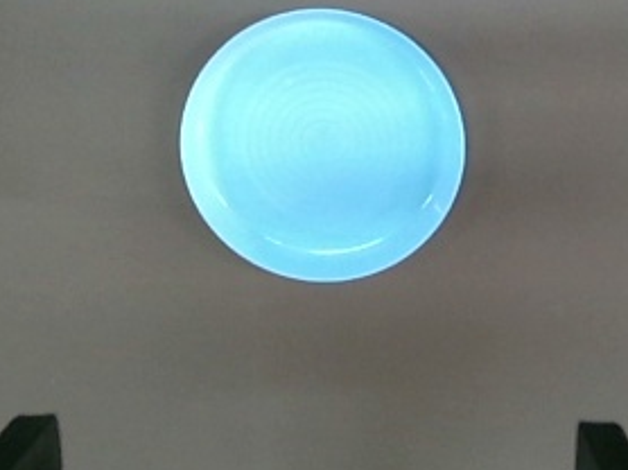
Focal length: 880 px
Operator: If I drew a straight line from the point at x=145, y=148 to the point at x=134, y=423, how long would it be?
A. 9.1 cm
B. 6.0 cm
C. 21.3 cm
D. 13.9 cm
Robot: C
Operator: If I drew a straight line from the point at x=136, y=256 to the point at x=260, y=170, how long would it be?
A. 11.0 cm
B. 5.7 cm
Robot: A
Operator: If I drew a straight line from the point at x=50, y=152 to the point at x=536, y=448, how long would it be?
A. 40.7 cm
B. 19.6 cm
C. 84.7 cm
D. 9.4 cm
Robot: A
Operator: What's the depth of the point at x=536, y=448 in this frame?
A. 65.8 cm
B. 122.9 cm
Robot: A
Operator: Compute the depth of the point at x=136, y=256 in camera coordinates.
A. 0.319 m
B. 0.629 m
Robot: B
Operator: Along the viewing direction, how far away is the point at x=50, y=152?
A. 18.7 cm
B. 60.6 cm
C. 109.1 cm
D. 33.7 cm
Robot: B
